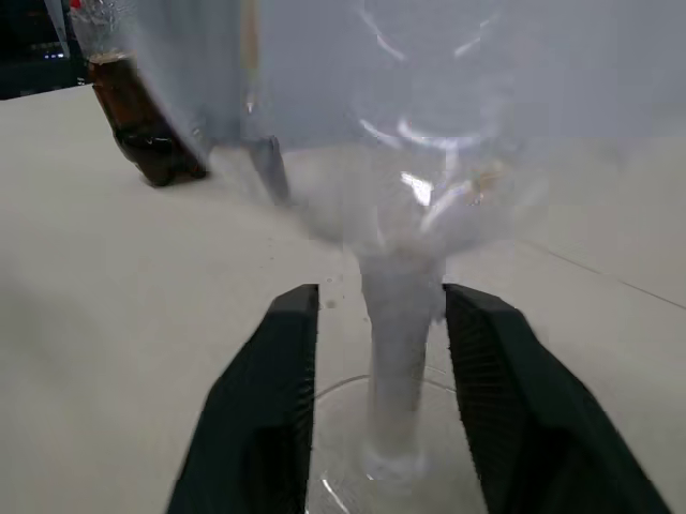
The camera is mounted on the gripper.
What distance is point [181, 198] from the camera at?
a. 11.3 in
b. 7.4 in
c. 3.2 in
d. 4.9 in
a
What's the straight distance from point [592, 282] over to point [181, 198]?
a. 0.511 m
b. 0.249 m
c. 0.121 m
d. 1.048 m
b
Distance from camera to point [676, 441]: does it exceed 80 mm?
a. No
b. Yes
b
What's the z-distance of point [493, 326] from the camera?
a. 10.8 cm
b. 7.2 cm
b
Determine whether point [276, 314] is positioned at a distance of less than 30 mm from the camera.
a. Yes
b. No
b
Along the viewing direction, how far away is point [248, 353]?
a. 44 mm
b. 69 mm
b
